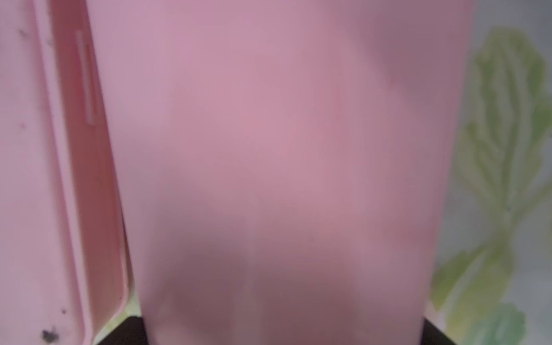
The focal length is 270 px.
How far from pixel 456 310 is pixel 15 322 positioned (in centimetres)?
16.9

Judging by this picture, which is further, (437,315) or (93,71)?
(437,315)

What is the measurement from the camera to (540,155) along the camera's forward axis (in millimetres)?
90

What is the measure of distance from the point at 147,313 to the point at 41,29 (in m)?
0.08

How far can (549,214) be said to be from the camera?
9.5cm

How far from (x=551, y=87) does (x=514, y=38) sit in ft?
0.06

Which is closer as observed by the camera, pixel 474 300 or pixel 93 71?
pixel 93 71

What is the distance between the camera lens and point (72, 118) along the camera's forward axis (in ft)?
0.25

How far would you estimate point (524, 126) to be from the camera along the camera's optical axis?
88 mm

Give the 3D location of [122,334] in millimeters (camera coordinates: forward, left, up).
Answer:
(82, 47, -47)

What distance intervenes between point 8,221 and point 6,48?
4.9cm

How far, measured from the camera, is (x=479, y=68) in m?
0.09

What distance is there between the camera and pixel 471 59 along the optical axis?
0.09 m

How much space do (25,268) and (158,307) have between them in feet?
0.15

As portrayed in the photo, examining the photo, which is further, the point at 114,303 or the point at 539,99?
the point at 114,303

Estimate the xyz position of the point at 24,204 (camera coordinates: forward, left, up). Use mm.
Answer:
(81, 78, -9)

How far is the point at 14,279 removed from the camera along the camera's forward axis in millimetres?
91

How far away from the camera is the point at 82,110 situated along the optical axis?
7.8 centimetres

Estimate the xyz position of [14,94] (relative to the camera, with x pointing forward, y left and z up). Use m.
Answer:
(0.073, 0.072, 0.020)

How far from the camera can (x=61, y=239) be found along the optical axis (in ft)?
0.28

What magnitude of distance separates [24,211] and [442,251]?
14.5cm
